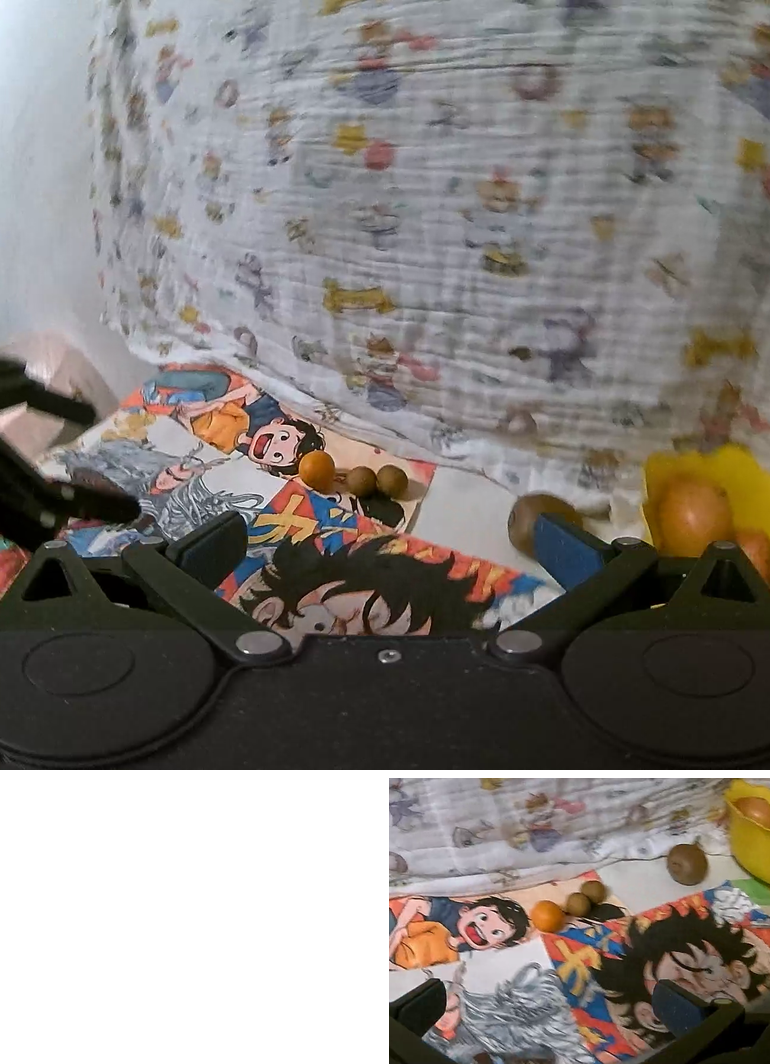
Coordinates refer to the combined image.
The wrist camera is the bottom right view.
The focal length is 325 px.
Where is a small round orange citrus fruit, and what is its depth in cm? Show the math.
Pixel: (547, 916)
Edges: (534, 905), (561, 929)
Size in pixels = sqrt((561 - 534)^2 + (929 - 905)^2) = 36 px
Physical size: about 3.9 cm
Depth = focal length * physical size / size in pixels = 325 * 3.9 / 36 = 35.2 cm
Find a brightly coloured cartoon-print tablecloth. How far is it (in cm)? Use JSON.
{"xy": [634, 950], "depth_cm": 32.2}
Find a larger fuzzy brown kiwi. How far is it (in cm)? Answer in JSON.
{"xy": [687, 864], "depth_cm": 38.4}
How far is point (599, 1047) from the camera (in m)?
0.245
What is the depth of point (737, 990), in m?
0.273
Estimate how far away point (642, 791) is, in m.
0.385
